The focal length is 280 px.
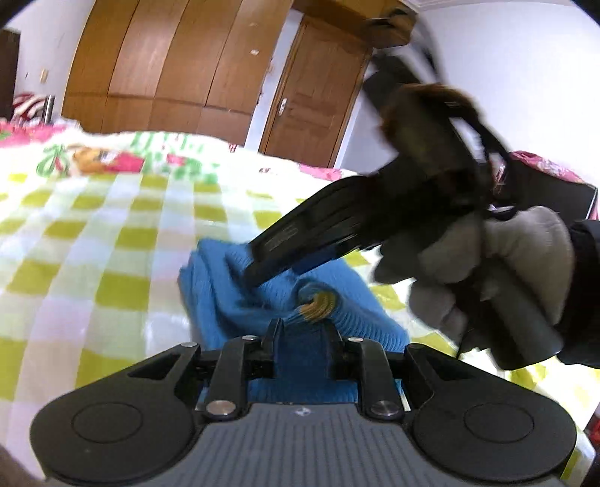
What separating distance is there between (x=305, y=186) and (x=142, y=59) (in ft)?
6.546

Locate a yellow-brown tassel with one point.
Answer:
(319, 301)

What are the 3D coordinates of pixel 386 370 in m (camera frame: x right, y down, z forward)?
(0.025, 0.033, 0.077)

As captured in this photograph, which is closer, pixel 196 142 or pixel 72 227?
pixel 72 227

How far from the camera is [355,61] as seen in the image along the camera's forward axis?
2586mm

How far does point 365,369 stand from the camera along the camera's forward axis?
78mm

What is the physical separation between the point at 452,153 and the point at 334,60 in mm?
3250

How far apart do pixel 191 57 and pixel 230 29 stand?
38.9cm

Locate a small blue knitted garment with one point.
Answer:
[262, 292]

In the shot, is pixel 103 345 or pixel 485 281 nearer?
pixel 485 281

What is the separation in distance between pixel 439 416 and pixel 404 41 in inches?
131.82

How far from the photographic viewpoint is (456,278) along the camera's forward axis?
5.13 inches

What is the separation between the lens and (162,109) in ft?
5.818

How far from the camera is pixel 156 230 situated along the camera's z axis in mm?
356

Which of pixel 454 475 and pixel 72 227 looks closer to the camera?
pixel 454 475

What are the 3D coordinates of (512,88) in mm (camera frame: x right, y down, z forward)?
(1509, -1228, 1279)

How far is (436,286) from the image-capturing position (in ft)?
0.467

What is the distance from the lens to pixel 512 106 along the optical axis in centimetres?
131.5

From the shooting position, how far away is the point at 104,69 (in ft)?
4.516
